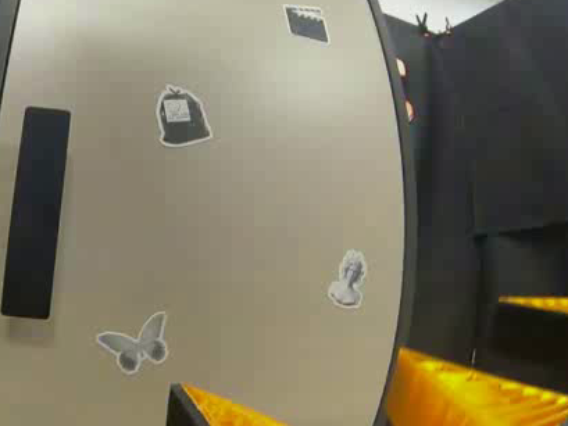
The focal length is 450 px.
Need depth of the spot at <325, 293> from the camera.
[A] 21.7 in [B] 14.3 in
B
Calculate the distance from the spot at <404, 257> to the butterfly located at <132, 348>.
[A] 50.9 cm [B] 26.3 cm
B
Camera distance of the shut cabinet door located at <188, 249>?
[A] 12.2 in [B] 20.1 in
A
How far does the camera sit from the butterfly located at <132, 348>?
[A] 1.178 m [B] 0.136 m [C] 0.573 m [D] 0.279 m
D
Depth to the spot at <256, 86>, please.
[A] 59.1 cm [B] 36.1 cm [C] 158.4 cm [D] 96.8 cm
B
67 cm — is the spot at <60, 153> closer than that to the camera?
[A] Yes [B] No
A
